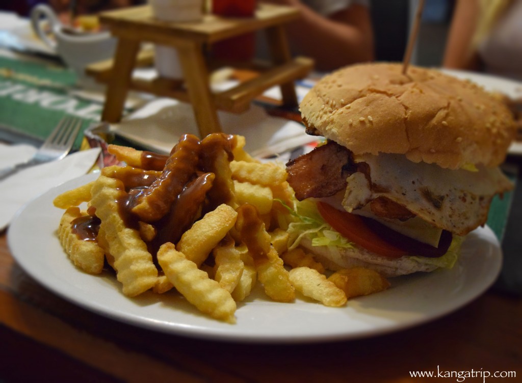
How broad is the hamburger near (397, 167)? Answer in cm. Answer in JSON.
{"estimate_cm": 13.2}

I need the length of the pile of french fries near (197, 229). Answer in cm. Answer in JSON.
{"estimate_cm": 18.7}

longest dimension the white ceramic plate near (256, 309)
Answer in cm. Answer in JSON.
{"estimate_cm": 24.3}

